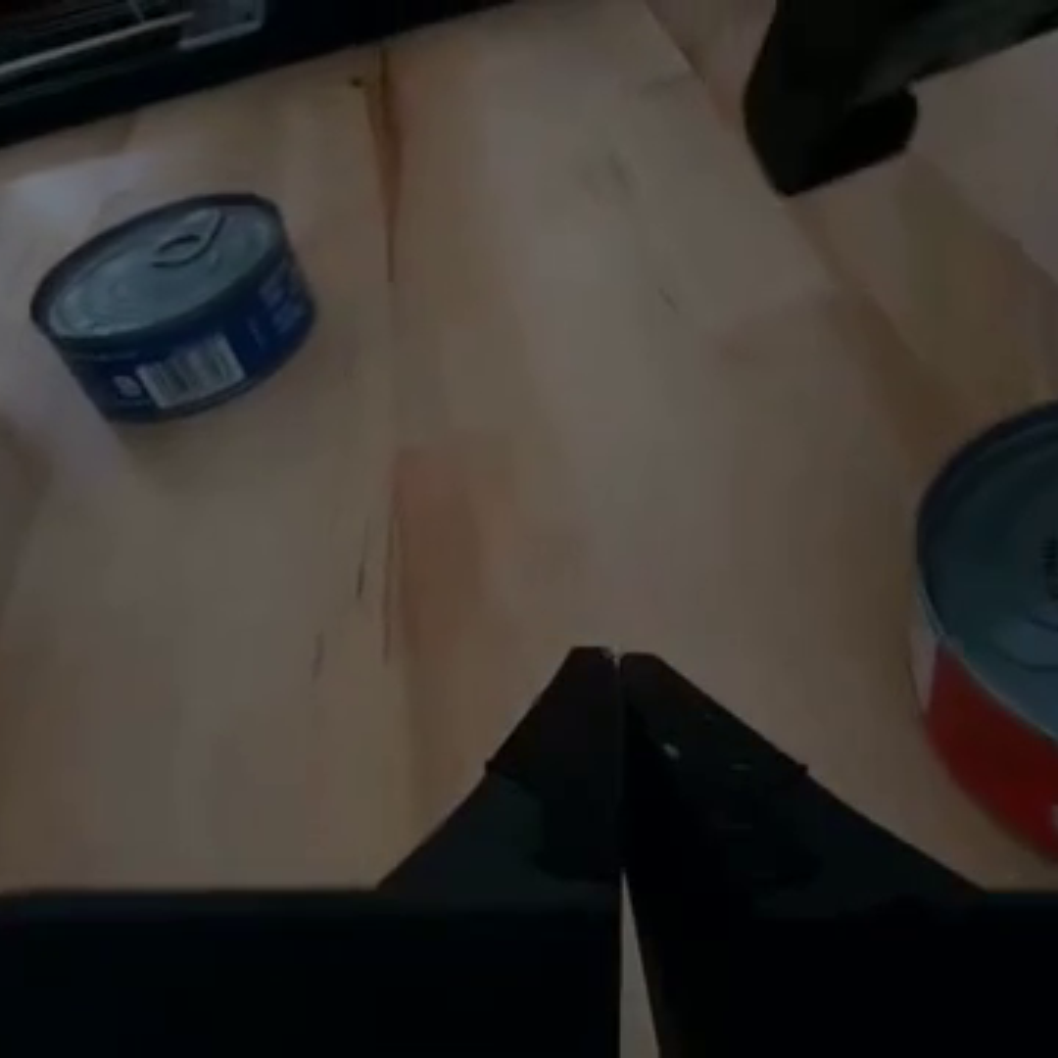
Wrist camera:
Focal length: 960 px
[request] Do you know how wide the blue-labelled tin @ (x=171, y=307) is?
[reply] 7.6 cm.
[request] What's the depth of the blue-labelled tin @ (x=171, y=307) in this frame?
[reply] 28.6 cm.
